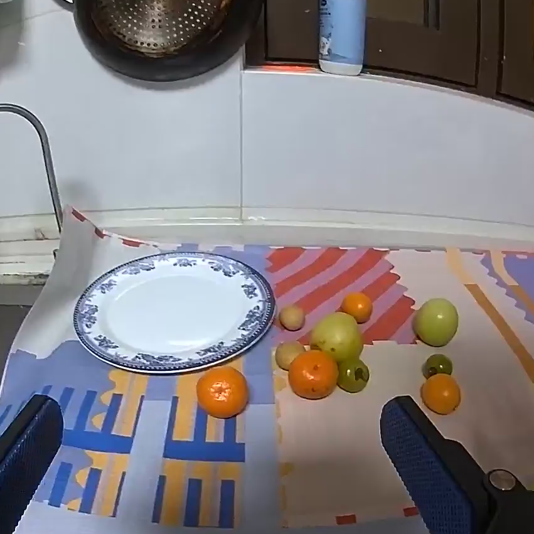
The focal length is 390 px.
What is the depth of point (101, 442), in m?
0.276
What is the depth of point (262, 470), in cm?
25.7
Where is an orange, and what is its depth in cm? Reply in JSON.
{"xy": [314, 371], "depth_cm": 29.8}
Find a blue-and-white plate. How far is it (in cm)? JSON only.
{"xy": [182, 311], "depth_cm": 42.0}
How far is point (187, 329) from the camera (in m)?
0.394
